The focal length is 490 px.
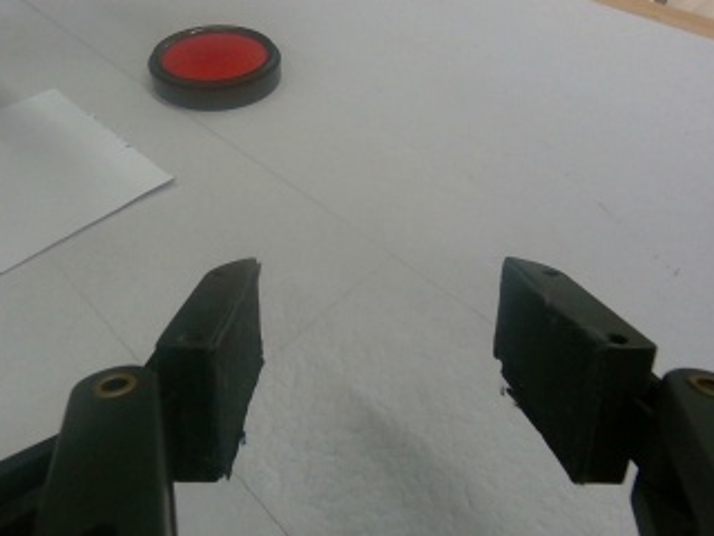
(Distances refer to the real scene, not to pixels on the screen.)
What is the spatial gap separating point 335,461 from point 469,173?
14.0 centimetres

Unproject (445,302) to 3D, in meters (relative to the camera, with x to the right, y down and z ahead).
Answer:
(0.031, 0.012, 0.171)

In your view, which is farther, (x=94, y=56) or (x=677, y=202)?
(x=94, y=56)

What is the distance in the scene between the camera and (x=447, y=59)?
11.31 inches

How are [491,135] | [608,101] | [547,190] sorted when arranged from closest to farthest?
[547,190] < [491,135] < [608,101]

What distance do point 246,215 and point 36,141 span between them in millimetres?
113

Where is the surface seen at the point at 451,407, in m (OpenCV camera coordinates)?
(0.028, 0.041, 0.145)

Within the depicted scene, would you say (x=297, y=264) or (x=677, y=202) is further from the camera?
(x=677, y=202)

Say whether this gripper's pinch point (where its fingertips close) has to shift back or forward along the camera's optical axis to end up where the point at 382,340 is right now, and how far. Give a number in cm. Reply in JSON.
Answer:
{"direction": "forward", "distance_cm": 4.7}

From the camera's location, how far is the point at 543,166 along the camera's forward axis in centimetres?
22.5

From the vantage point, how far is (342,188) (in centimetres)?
20.6

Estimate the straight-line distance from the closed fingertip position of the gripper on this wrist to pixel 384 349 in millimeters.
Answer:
48

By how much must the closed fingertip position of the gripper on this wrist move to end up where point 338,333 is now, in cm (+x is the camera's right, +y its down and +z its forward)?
(-1.0, 1.3, 4.7)

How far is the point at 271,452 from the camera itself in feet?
0.44

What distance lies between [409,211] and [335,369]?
0.258 ft

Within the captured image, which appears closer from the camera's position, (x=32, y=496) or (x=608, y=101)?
(x=32, y=496)

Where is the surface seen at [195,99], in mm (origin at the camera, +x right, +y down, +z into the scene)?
(-80, -84, 236)

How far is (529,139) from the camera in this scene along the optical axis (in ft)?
0.78

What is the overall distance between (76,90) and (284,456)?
223mm

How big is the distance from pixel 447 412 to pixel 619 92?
0.22m

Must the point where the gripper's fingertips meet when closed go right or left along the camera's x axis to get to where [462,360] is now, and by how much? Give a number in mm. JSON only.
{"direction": "right", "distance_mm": 30}

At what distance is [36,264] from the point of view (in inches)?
6.67

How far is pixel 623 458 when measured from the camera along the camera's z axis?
2.89 inches

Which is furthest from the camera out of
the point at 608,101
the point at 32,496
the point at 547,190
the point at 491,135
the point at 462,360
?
the point at 608,101

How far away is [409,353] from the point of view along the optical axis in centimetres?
15.6

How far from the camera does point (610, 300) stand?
176mm

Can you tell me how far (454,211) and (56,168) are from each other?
0.564 ft
